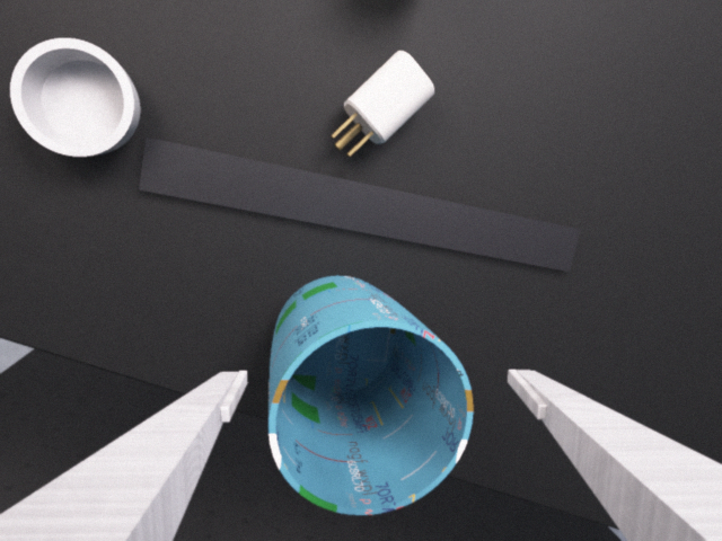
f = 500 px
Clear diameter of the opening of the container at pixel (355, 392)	78 mm
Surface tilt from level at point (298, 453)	90 degrees
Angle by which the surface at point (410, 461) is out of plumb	0 degrees
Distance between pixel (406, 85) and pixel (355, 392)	180 mm
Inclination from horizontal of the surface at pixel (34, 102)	84 degrees
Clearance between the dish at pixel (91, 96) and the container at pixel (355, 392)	118 mm
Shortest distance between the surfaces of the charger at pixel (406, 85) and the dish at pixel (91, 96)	97 mm
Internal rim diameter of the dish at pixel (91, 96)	45 mm
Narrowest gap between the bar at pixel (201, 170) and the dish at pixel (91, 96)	6 mm
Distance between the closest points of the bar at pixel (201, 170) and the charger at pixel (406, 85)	15 mm
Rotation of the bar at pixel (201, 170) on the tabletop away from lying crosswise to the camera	12 degrees
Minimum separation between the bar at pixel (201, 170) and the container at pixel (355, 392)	27 mm
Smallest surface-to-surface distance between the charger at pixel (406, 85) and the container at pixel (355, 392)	67 mm
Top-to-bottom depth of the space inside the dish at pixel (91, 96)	18 mm
